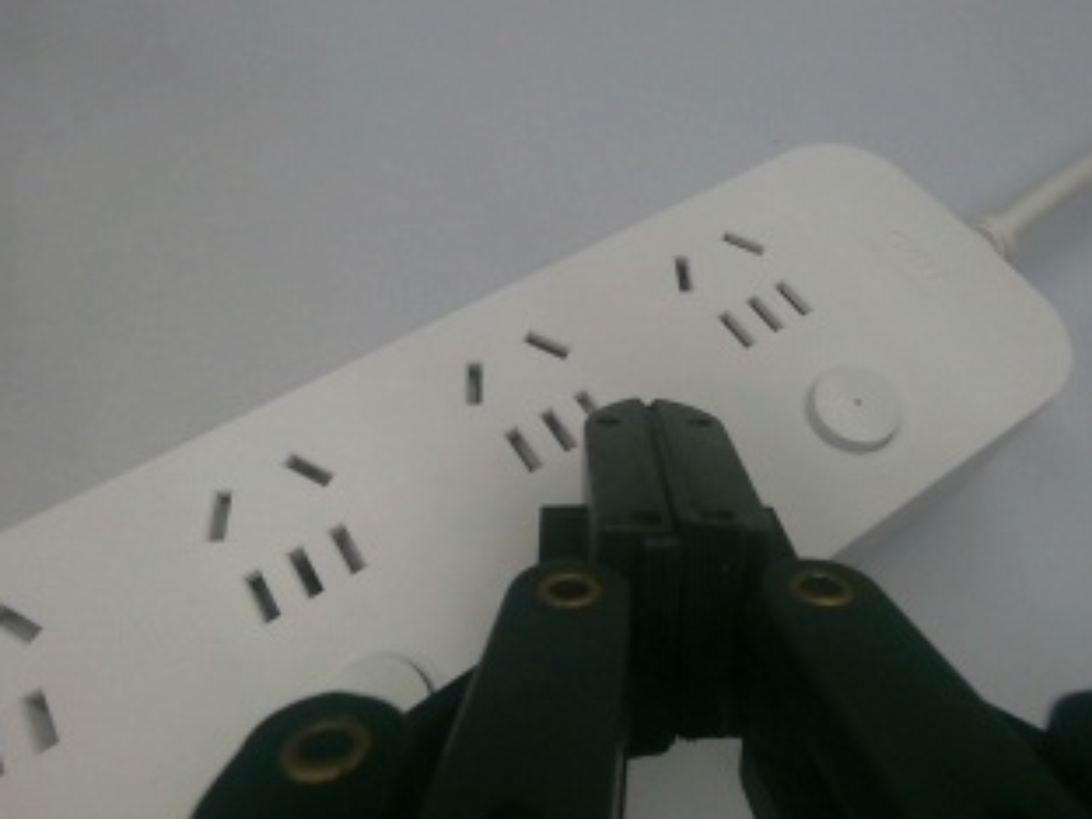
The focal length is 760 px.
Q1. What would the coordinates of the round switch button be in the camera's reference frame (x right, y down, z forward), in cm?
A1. (4.7, -0.2, 12.1)

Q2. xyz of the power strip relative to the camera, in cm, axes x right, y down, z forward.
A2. (-6.6, 3.4, 9.8)

